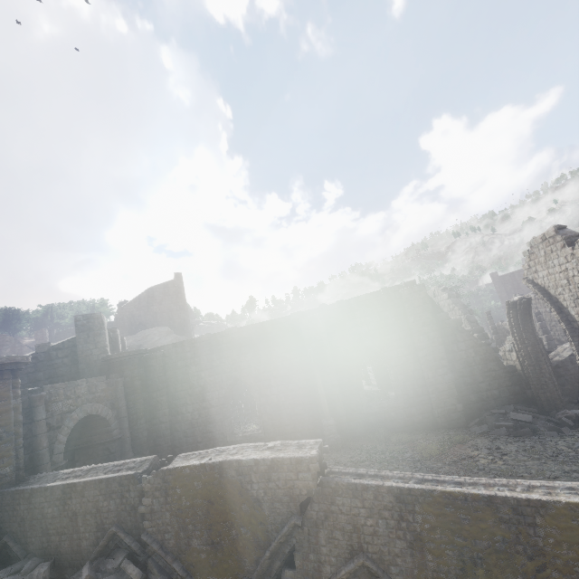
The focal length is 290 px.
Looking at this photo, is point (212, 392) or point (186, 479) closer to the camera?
point (186, 479)

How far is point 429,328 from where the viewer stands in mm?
14852

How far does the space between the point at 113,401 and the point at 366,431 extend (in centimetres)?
1299

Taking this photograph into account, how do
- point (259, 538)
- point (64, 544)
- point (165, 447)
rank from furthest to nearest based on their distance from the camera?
point (165, 447) → point (64, 544) → point (259, 538)

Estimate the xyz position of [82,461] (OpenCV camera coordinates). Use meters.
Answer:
(-10.01, 8.35, 14.02)

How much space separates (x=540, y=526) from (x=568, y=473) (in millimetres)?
5634

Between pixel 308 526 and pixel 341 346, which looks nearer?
pixel 308 526

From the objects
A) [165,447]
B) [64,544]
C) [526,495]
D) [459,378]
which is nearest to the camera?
[526,495]

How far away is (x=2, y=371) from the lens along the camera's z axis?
962cm

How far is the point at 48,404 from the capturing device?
37.1 ft

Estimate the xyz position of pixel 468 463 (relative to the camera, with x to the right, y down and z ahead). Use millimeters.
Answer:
(6201, 6044, 10047)

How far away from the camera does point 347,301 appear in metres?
15.9

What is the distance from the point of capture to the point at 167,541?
269 inches

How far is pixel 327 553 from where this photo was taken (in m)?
5.84

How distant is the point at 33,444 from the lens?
10367mm

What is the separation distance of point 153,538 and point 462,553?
6.71 meters

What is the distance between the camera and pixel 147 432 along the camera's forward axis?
15906mm

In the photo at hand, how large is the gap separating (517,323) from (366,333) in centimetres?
687

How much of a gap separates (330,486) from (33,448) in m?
11.0

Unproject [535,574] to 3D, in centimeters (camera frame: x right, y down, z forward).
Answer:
(424, 491, 500)

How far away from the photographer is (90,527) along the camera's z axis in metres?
7.71

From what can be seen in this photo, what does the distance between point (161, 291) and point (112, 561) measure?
46.6m

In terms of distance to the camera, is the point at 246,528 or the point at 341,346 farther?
the point at 341,346
